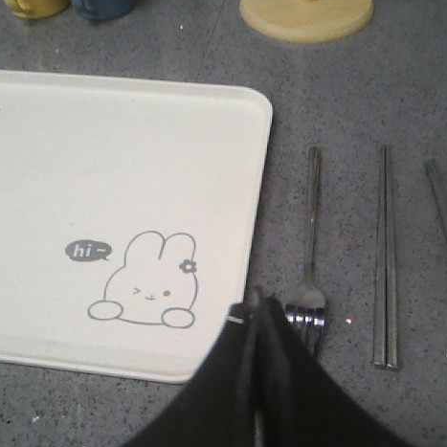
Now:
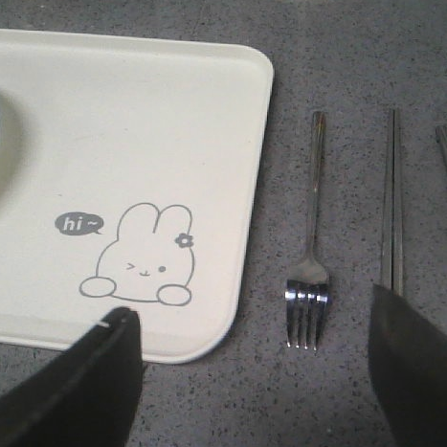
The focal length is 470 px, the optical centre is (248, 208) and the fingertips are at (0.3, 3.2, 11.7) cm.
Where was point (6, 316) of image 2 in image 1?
[17, 338]
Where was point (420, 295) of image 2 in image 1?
[413, 318]
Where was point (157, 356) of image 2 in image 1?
[161, 376]
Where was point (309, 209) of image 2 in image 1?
[306, 238]
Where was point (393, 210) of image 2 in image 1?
[386, 238]
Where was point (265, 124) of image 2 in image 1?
[265, 159]
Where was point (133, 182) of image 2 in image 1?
[140, 212]
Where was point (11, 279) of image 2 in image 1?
[23, 302]
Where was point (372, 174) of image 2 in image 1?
[366, 205]
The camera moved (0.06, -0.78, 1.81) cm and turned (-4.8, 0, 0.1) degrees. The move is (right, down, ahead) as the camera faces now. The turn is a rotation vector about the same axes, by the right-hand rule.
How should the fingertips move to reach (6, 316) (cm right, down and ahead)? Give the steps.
Match in image 1: (17, 338)
Lens distortion: small
With the camera's turn undone = (17, 338) rotated by (4.8, 0, -0.1) degrees = (22, 297)
Parallax in y = 297 - 316 = -19 px
Pixels from centre = 297 - 208 = 89 px
Depth = (focal length * move down - pixels from centre * move ahead) / parallax = (470 * (-0.78) - 89 * 1.81) / (-19) = (-366.6 - 161.09) / (-19) = -527.69 / (-19) = 27.8 cm
Right of the camera = (x - centre x) * depth / focal length = (6 - 248) * 27.8 / 470 = -14.3 cm
Down from the camera = (y - centre y) * depth / focal length = (316 - 208) * 27.8 / 470 = 6.4 cm
From the fingertips = (right, down, depth) - fingertips = (-14.3, 6.4, 27.8) - (0.3, 3.2, 11.7) = (-14.6, 3.2, 16.1) cm
Would the fingertips close on that exact spot? no
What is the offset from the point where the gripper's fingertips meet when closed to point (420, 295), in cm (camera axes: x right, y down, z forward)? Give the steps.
Match in image 1: (413, 318)
Lens distortion: small
With the camera's turn undone = (413, 318) rotated by (4.8, 0, -0.1) degrees = (411, 277)
Parallax in y = 277 - 295 = -18 px
Pixels from centre = 277 - 208 = 69 px
Depth = (focal length * move down - pixels from centre * move ahead) / parallax = (470 * (-0.78) - 69 * 1.81) / (-18) = (-366.6 - 124.89) / (-18) = -491.49 / (-18) = 27.3 cm
Right of the camera = (x - centre x) * depth / focal length = (420 - 248) * 27.3 / 470 = 10.0 cm
Down from the camera = (y - centre y) * depth / focal length = (295 - 208) * 27.3 / 470 = 5.1 cm
From the fingertips = (right, down, depth) - fingertips = (10.0, 5.1, 27.3) - (0.3, 3.2, 11.7) = (9.7, 1.9, 15.6) cm
Would the fingertips close on that exact spot? no
